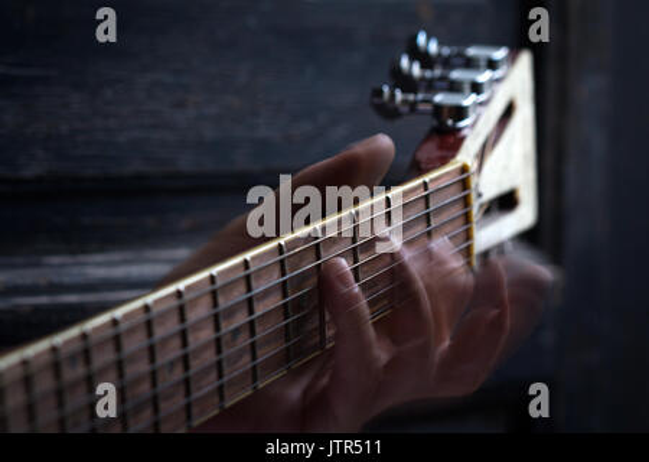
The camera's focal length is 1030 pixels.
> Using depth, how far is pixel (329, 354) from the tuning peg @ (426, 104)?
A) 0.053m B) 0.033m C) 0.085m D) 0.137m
D
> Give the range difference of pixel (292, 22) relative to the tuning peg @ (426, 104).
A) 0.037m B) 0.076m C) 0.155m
C
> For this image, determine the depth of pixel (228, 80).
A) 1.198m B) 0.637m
B
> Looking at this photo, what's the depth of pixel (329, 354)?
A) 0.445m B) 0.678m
A
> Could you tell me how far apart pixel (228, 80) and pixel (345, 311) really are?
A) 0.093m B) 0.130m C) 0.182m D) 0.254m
D
